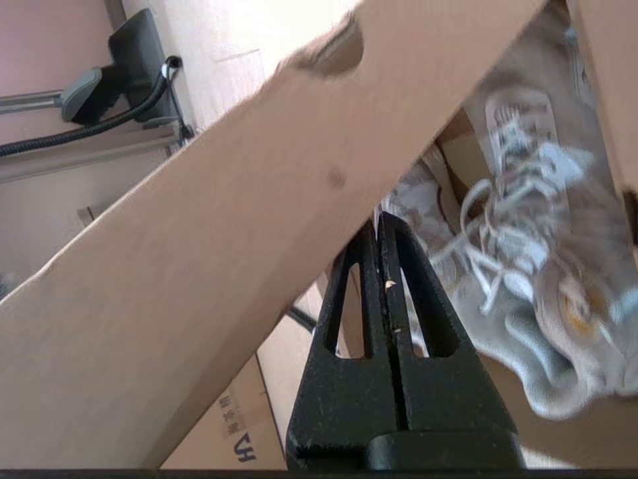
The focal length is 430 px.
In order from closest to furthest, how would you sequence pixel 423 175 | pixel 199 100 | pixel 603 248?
pixel 603 248
pixel 423 175
pixel 199 100

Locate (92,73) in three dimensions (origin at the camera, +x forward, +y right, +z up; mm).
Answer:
(1007, -520, 382)

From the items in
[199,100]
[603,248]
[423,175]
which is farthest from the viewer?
[199,100]

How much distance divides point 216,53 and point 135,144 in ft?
1.654

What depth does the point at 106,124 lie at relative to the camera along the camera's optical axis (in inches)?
42.99

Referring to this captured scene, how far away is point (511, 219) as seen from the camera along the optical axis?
288 mm

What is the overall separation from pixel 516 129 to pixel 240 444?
1.138m

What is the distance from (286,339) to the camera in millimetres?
950

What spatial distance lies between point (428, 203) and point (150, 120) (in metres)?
0.965

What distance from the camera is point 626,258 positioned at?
0.822 ft

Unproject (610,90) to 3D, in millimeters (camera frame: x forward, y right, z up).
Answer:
(179, 128, 65)

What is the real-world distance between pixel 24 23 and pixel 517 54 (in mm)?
1188

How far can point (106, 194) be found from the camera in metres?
1.118

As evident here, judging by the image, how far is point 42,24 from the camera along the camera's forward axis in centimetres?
105.8

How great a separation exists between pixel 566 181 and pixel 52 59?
1.207 metres

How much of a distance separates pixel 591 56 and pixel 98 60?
122.1 cm

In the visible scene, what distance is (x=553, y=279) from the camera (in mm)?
257

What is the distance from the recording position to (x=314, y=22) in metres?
0.492

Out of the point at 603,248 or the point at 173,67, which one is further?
the point at 173,67

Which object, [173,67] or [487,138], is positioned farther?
[173,67]

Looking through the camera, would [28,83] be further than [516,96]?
Yes

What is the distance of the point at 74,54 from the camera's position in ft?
3.581

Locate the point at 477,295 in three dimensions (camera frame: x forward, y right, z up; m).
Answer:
(0.301, 0.114, -0.040)
